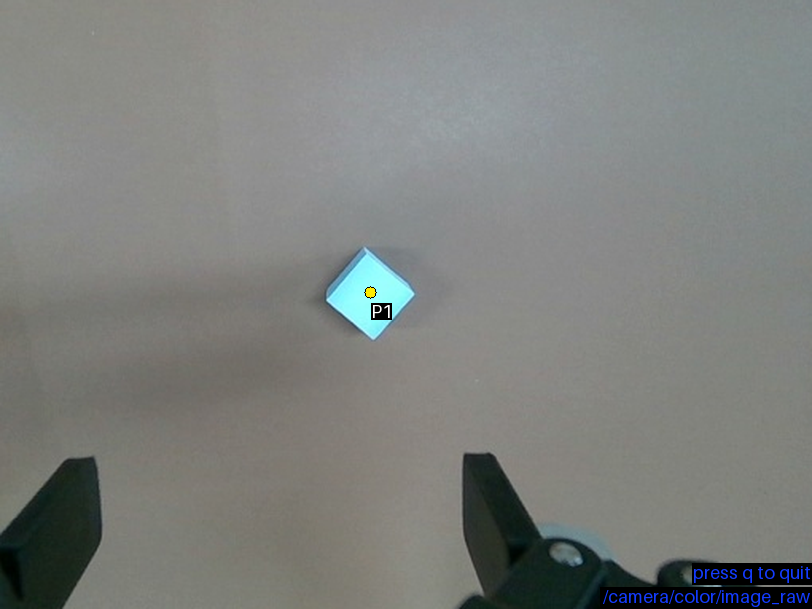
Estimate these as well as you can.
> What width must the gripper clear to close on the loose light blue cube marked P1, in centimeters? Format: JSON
{"value_cm": 6.8}
